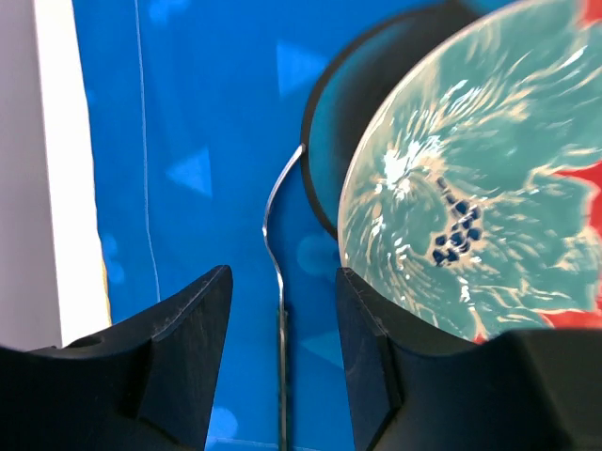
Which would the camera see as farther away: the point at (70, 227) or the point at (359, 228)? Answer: the point at (70, 227)
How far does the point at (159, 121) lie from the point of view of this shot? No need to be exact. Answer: 237 mm
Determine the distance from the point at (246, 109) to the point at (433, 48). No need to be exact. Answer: 110 mm
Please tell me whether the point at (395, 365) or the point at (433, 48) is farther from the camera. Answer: the point at (433, 48)
